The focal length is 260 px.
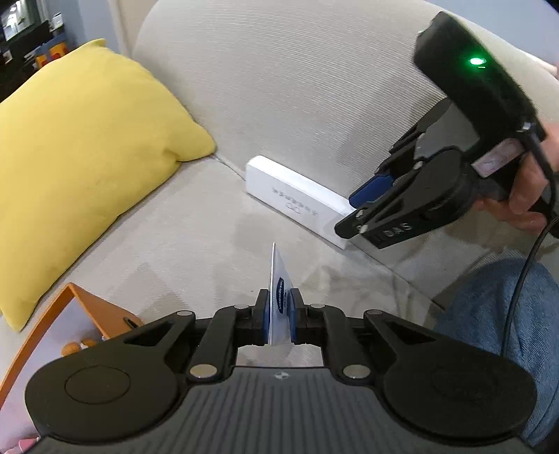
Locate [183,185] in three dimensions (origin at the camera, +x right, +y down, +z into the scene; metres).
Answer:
(-0.132, -0.064, 0.325)

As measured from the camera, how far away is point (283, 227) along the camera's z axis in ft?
0.977

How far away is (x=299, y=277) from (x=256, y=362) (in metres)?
0.097

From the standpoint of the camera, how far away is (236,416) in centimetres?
4.5

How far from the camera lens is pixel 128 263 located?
0.261m

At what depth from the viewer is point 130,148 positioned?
10.58 inches

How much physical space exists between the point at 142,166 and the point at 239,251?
168 millimetres

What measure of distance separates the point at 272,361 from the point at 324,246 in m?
0.137

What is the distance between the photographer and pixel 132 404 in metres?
0.041

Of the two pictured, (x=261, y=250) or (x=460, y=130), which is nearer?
(x=460, y=130)

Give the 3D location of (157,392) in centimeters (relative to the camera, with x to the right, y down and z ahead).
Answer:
(-3.0, 3.7, 4.8)

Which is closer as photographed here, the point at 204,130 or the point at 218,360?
the point at 218,360

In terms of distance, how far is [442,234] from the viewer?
0.712ft

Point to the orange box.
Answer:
(83,307)

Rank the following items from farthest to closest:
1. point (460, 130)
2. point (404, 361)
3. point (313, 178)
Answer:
point (313, 178) → point (460, 130) → point (404, 361)

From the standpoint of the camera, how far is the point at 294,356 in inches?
8.81

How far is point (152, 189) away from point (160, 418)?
12.73 inches

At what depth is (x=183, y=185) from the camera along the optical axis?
32.5cm
